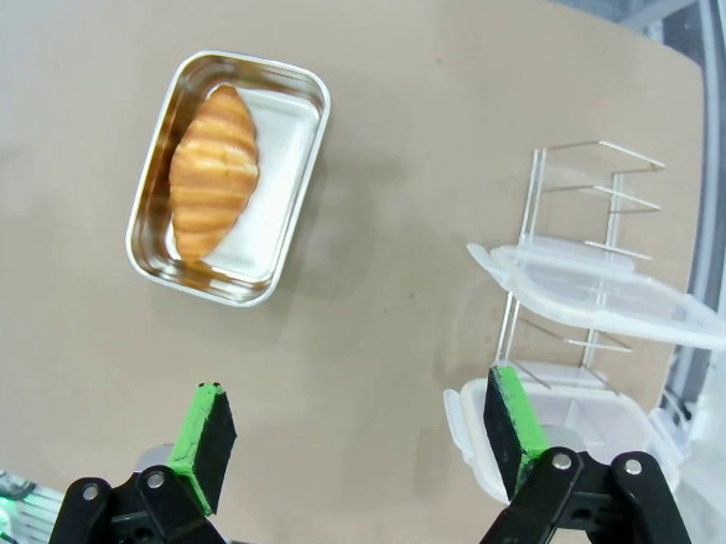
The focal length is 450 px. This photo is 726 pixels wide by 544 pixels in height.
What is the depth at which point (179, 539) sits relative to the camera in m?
0.070

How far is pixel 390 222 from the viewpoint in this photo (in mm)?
381

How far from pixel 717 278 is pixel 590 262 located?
1.433m

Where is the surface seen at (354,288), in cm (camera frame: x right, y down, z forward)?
(-0.7, 1.4, 38.3)

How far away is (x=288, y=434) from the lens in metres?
0.389

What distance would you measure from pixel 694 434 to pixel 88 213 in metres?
1.849

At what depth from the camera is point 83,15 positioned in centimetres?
36.5

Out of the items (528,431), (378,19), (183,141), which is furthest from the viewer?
(378,19)

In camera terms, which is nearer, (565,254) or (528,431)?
(528,431)

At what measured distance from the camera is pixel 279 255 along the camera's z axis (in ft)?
1.228

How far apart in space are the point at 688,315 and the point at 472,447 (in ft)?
0.640

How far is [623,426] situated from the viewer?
389 millimetres

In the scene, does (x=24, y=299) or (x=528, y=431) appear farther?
(x=24, y=299)

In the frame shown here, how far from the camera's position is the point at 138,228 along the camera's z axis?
0.339 metres

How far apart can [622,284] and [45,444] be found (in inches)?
25.05

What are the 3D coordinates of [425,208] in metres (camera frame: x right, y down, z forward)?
(0.053, -0.054, 0.381)

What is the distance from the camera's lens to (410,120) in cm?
37.6

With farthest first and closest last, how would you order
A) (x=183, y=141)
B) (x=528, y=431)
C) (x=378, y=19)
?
(x=378, y=19)
(x=183, y=141)
(x=528, y=431)

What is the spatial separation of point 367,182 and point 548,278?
173 millimetres

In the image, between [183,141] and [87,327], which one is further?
[87,327]

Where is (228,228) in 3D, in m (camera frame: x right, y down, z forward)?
(-0.107, -0.035, 0.348)

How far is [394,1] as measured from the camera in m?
0.370

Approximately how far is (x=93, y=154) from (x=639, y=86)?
55.5cm
